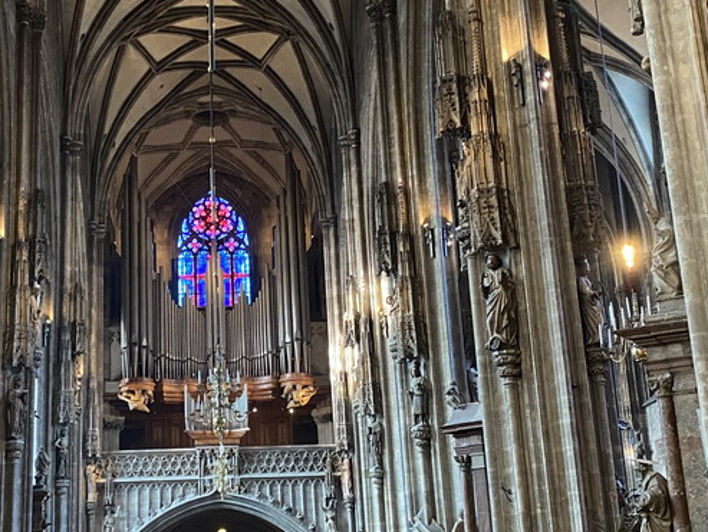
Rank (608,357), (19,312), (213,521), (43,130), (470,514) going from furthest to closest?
(213,521)
(43,130)
(19,312)
(470,514)
(608,357)

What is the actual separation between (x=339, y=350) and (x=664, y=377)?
22037 mm

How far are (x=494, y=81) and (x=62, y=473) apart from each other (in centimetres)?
1528

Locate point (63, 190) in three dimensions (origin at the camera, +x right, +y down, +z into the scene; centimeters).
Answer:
(-758, -198, 2697)

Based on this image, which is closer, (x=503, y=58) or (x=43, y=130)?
(x=503, y=58)

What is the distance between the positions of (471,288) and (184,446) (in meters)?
21.5

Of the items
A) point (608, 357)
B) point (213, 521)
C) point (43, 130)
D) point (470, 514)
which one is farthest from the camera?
point (213, 521)

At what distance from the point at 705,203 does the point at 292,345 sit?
2684cm

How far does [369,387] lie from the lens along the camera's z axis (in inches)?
983

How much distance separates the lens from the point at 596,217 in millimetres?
13606

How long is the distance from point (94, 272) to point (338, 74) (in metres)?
9.97

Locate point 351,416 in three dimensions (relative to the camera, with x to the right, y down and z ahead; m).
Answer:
(-0.11, 4.10, 28.88)

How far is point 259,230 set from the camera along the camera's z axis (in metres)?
38.2

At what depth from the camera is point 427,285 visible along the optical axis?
20.4 metres

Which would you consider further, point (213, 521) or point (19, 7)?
point (213, 521)

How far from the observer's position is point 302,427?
34.9 m

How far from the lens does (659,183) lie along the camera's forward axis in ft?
89.5

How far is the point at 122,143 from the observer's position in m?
32.5

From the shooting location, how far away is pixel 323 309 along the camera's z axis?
3607 centimetres

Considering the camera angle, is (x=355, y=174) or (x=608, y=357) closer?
(x=608, y=357)

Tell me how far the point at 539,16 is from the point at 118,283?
2419 centimetres

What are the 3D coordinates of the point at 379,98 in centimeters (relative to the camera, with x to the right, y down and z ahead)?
(52, -357, 2284)

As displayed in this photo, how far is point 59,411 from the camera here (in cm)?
2427
